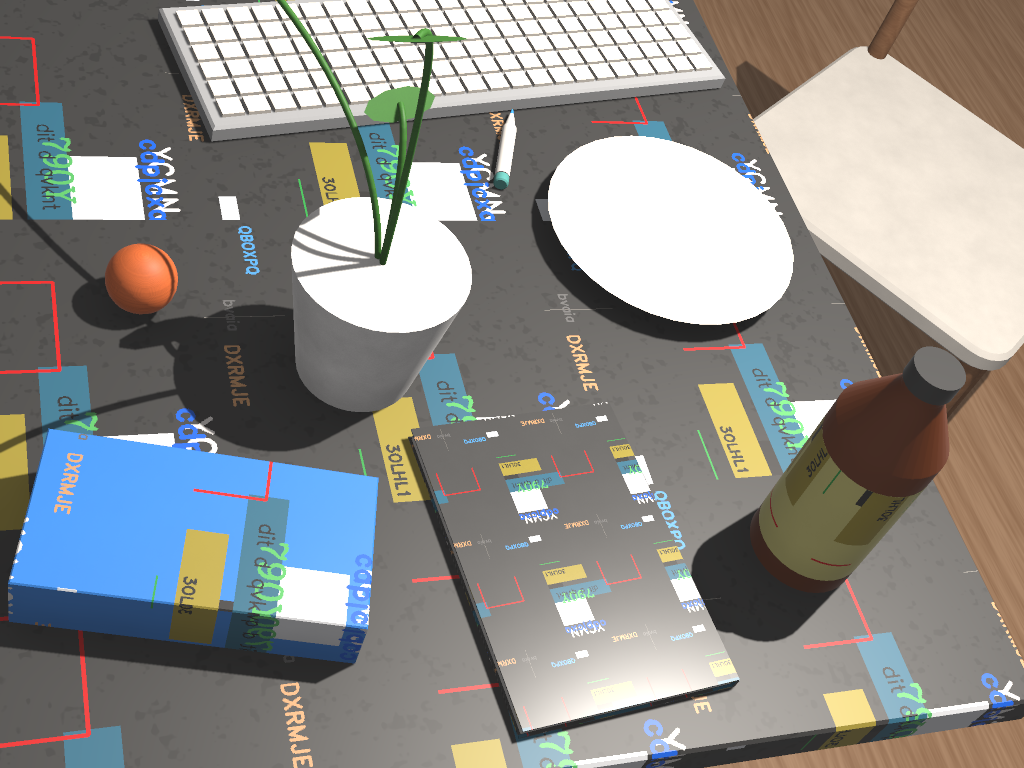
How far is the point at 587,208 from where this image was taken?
101.0cm

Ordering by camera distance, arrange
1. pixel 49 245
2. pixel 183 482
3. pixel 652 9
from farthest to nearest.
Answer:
pixel 652 9, pixel 49 245, pixel 183 482

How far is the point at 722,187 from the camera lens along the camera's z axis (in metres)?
1.057

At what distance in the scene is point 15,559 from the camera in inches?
27.13

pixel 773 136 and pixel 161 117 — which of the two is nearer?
pixel 161 117

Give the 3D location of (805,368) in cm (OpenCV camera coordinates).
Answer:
(20.6, -1.1, 97.7)

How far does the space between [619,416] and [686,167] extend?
251mm

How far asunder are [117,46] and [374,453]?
383 millimetres

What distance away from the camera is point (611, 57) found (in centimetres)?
111.5

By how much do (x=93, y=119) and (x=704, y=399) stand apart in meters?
0.455

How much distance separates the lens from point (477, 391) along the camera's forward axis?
0.886 meters

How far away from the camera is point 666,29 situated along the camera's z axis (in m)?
1.163

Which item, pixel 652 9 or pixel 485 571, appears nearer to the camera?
pixel 485 571

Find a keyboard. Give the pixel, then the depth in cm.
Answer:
[482,73], 106.3 cm

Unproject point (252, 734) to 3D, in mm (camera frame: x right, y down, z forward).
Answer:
(-132, 178, 707)

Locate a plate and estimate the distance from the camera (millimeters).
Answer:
(670, 230), 1024 millimeters

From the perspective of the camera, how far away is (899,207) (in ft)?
5.774

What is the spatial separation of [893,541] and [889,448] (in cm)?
16.2

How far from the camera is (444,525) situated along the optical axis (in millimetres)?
813
